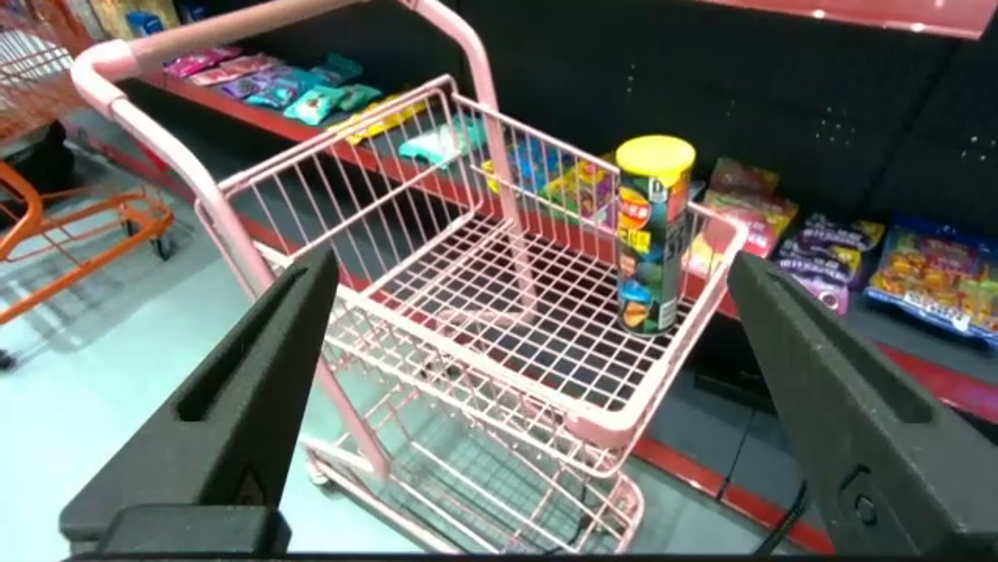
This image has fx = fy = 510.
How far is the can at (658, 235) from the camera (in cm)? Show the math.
Real size: about 6.7 cm
Opposite edges: (618, 235), (686, 235)
Size in the image = 686 - 618 = 68 px
Depth = focal length * real size / size in the image = 510 * 6.7 / 68 = 50.2 cm
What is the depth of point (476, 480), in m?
1.08
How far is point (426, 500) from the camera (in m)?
1.05
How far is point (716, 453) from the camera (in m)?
1.02
